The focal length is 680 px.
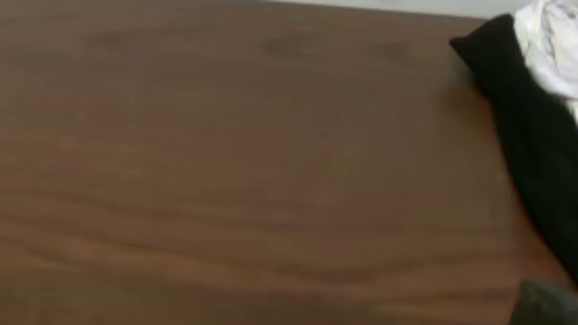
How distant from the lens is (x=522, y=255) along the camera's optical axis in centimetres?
37.6

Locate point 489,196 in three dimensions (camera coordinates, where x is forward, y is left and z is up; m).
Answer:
(0.411, -0.111, -0.018)

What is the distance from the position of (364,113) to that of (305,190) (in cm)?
9.8

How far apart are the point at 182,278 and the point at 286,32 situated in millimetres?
283

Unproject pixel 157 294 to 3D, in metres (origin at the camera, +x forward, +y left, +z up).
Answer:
(0.318, 0.062, -0.061)

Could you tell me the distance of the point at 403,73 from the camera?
52.0 centimetres

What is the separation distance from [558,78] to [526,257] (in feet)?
0.56

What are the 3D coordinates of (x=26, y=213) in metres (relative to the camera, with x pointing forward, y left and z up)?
(0.346, 0.139, -0.028)

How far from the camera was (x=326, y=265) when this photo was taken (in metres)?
0.35

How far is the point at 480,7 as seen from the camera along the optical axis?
61.5cm

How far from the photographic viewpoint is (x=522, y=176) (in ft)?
1.39

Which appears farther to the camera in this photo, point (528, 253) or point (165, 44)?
point (165, 44)

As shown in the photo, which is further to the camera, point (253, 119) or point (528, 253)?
point (253, 119)

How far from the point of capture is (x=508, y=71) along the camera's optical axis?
0.50 meters

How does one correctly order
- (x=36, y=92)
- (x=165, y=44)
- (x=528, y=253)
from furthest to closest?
(x=165, y=44)
(x=36, y=92)
(x=528, y=253)

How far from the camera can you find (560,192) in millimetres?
405

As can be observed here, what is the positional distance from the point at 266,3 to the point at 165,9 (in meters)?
0.09

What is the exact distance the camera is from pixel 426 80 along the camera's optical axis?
0.51m

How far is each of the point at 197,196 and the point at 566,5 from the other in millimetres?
385

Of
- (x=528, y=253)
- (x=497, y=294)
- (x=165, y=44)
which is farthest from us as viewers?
(x=165, y=44)

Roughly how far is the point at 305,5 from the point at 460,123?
19.9cm

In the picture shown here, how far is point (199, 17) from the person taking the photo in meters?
0.56
